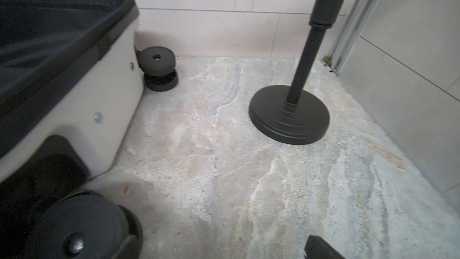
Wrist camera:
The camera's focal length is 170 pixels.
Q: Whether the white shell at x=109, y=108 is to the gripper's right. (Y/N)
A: N.
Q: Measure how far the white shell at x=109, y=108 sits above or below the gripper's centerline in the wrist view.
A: Up: 3.4 centimetres.
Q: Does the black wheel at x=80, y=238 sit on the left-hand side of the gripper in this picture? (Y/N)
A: Y.
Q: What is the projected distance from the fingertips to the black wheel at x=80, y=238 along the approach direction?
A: 1.5 centimetres.
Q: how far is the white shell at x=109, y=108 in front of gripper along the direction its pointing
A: 12.3 centimetres.
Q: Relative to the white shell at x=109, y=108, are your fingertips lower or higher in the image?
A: Lower.
